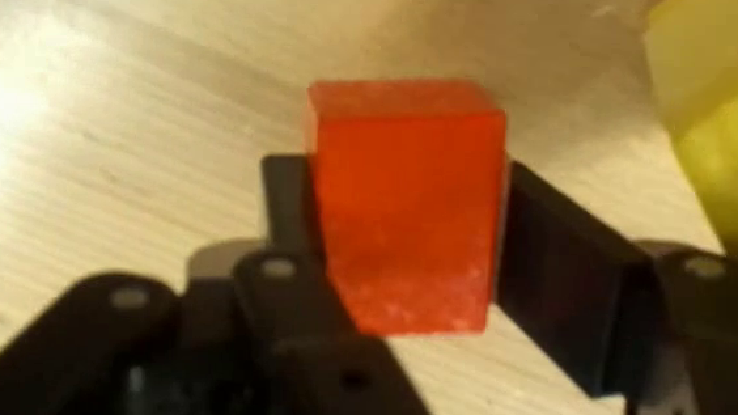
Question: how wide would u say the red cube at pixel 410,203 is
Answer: 3.0 centimetres

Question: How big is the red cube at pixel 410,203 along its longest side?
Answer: 4.3 centimetres

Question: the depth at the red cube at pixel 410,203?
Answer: 15.3 centimetres

